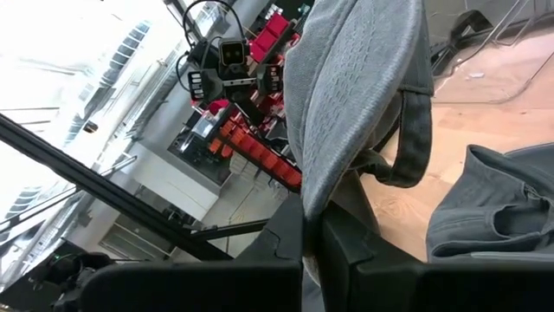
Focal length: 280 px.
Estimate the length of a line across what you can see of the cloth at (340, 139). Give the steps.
True size ≈ 5.5 cm
Endpoints: (289, 139), (430, 139)
Size in the image = 430 - 289 = 141 px
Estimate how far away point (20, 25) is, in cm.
253.5
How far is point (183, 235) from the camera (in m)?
0.62
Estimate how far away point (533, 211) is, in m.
0.29
